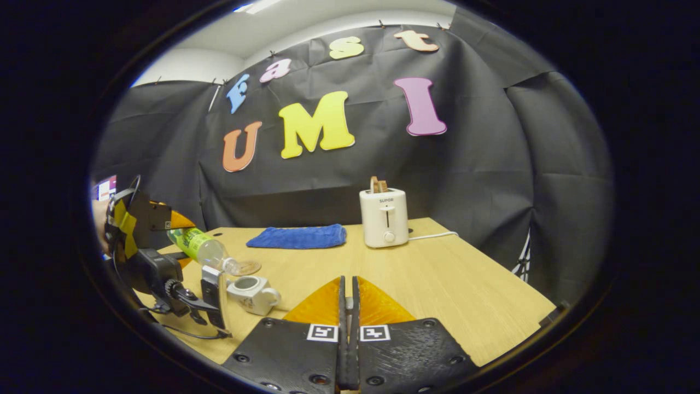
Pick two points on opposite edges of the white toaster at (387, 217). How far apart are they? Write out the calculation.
Physical size ≈ 12.2 cm
Endpoints: (362, 219), (407, 216)
Apparent size = √((407 − 362)² + (219 − 216)²) = 45 px
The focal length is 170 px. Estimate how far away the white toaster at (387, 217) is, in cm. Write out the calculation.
Distance from the camera = focal length × physical size / apparent size = 170 × 12.2 / 45 = 46.1 cm
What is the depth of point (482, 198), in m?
0.530
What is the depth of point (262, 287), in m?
0.200
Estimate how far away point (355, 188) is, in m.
0.681
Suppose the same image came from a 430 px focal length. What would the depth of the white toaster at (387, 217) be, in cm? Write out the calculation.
Distance from the camera = focal length × physical size / apparent size = 430 × 12.2 / 45 = 116.6 cm
